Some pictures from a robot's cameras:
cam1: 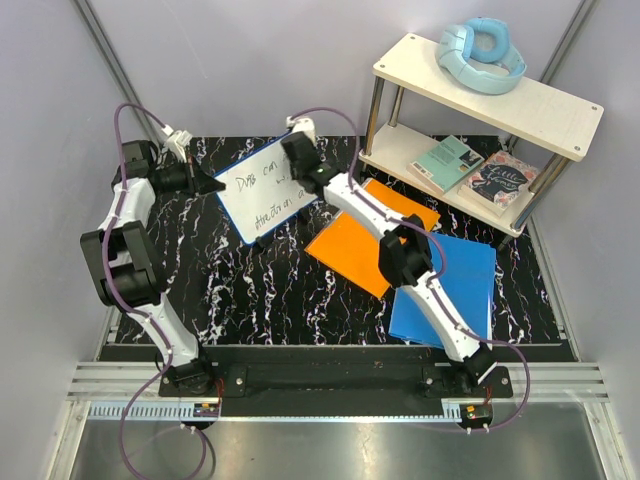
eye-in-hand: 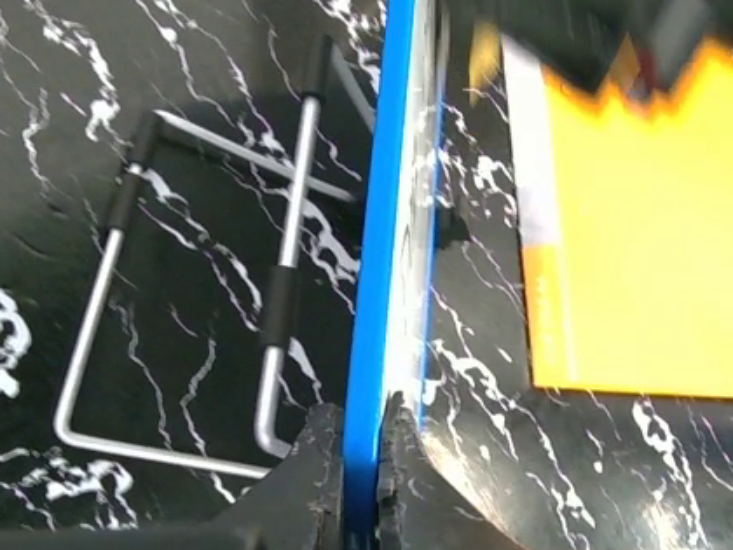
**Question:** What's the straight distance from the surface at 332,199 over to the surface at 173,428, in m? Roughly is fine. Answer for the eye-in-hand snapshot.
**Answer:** approximately 0.14 metres

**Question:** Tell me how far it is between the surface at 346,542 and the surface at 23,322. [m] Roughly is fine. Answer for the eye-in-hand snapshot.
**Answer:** approximately 0.21 metres

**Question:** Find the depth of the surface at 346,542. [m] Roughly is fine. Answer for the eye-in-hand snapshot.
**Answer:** approximately 0.10 metres

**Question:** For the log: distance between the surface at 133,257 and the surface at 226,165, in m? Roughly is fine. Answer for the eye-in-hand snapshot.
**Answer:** approximately 0.07 metres

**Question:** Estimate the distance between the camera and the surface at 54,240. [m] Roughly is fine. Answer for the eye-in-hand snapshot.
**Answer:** approximately 0.28 metres

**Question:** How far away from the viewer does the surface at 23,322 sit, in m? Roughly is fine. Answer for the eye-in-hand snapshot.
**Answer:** approximately 0.27 metres

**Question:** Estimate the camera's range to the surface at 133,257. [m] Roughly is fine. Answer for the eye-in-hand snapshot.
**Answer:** approximately 0.30 metres

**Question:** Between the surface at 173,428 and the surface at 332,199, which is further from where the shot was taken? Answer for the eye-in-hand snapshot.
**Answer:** the surface at 332,199

